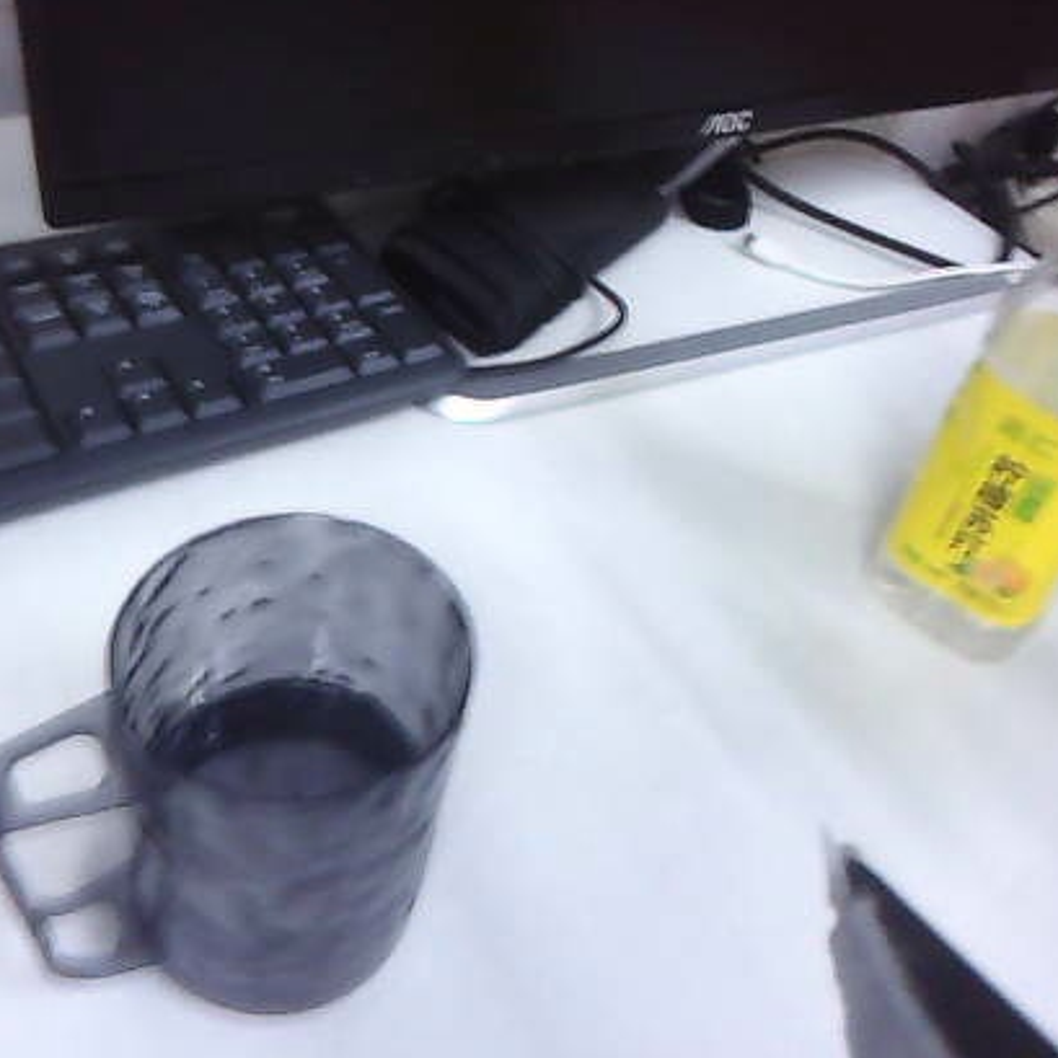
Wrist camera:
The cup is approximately 7.9 centimetres in width.
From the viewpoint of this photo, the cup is 31.5 centimetres away.
